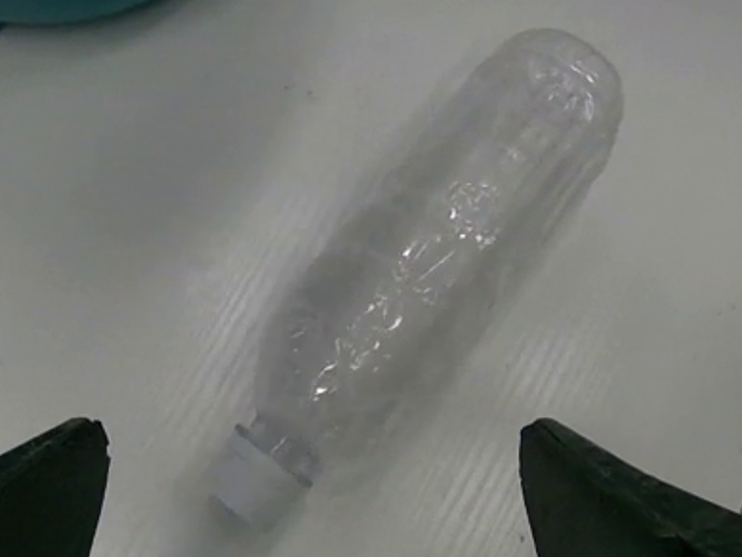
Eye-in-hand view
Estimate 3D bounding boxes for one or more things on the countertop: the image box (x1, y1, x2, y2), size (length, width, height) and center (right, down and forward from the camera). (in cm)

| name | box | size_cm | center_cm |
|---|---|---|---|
| clear plastic bottle | [212, 31, 622, 528] | [20.1, 6.3, 6.2] | [1.6, 0.3, 27.3] |

